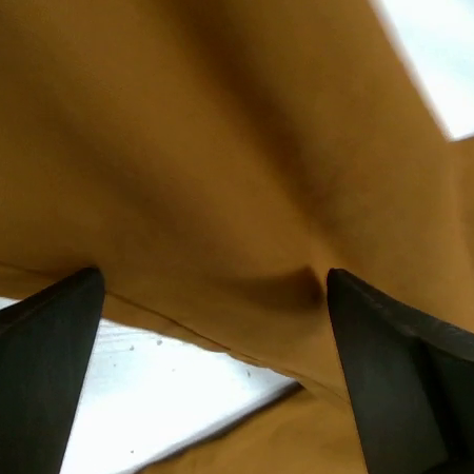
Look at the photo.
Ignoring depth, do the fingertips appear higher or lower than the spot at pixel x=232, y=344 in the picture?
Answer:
Higher.
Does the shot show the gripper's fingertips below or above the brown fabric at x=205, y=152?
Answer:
Below.
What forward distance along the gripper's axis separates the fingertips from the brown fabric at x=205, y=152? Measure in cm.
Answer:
3.6 cm.
